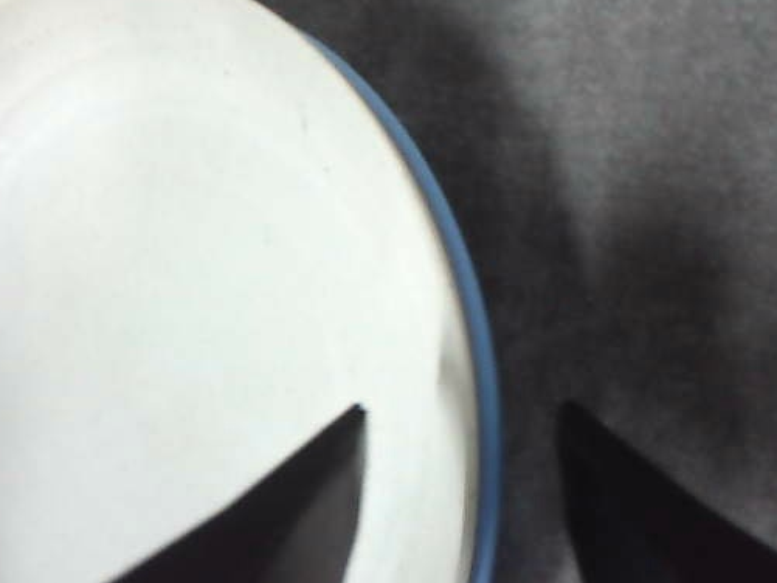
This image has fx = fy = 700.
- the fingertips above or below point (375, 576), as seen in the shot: Above.
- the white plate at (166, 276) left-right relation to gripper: Left.
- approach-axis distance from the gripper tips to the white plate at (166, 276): 0.058 metres.
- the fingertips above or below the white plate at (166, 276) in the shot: Below.
